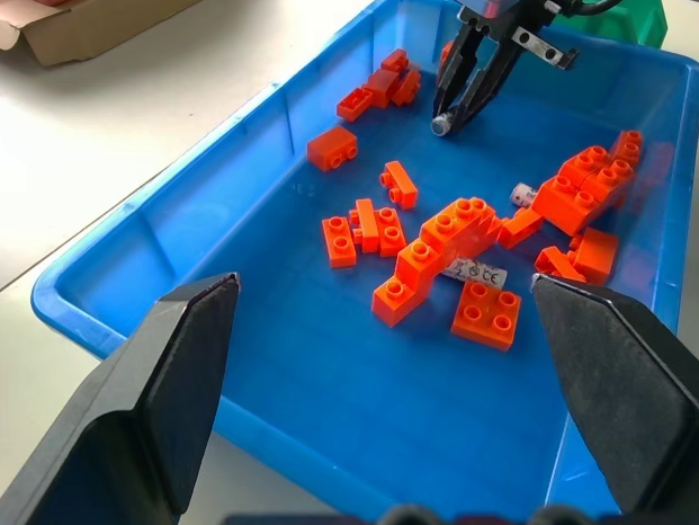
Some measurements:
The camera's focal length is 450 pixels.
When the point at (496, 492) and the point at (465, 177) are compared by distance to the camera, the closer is the point at (496, 492).
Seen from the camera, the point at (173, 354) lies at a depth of 0.067 metres.
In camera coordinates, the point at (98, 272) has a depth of 0.191 metres.
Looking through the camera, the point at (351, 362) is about 0.221 metres away.
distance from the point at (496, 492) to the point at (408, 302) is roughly 0.092 metres
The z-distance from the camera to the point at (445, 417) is 0.202 metres.
